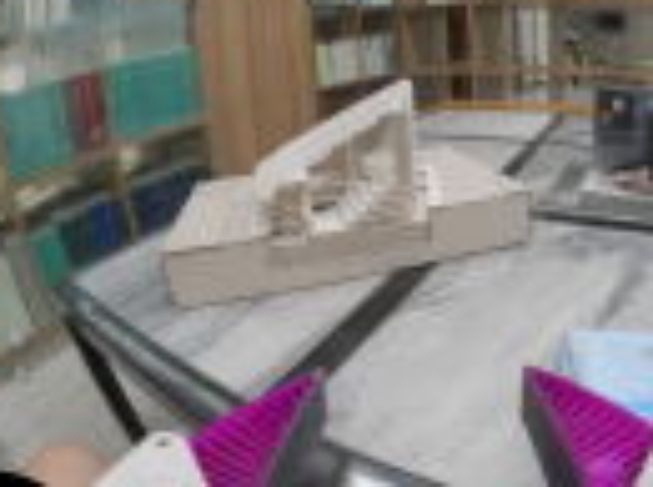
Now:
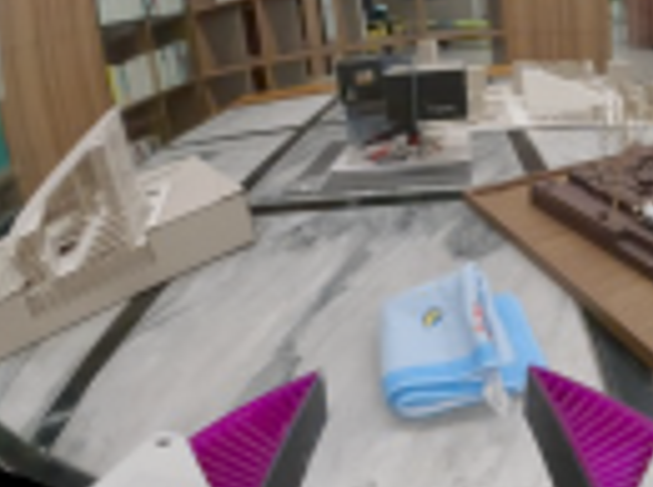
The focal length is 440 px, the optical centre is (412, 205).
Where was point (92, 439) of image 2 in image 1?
[361, 411]
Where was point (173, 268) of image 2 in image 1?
[445, 251]
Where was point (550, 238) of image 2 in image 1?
out of view
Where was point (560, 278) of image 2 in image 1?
out of view
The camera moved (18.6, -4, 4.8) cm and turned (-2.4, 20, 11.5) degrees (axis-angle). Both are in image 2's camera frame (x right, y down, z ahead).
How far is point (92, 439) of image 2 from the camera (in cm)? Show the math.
Same point in image 1: (361, 411)
Lens distortion: too large to triangulate
Depth by eye ≈ 29.9 cm
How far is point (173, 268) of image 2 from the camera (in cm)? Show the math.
Same point in image 1: (445, 251)
Lens distortion: too large to triangulate
Depth by eye ≈ 57.5 cm
